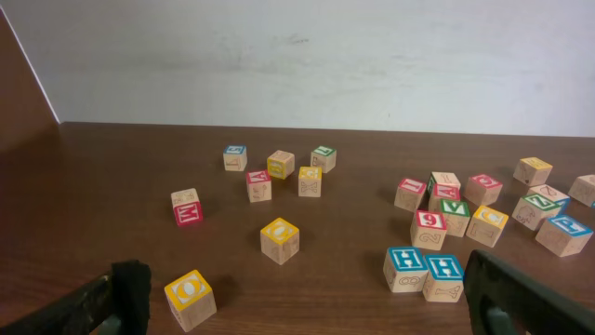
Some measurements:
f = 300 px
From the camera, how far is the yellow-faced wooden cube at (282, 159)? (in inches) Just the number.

17.8

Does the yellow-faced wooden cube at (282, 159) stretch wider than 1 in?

Yep

